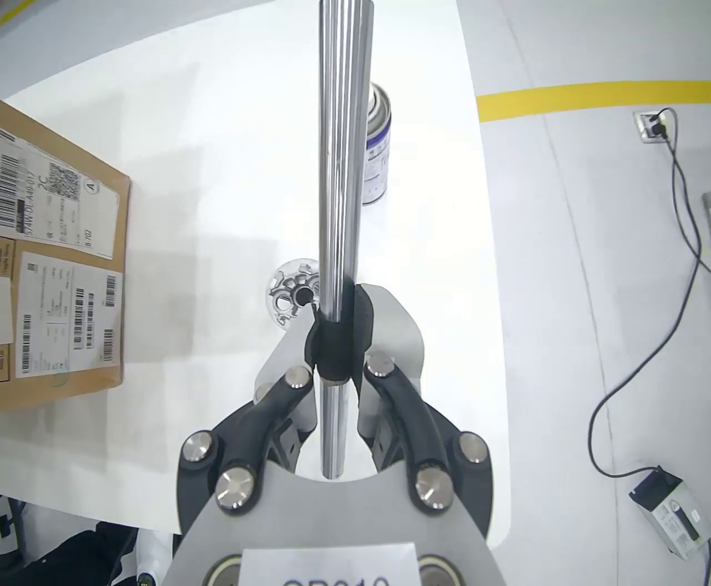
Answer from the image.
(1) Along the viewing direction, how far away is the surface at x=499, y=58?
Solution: 0.857 m
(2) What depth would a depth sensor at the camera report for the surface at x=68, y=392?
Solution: 0.229 m
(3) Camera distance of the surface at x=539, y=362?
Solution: 0.741 m
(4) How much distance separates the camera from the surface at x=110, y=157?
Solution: 0.299 m
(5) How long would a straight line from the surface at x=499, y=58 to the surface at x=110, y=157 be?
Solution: 1.190 m
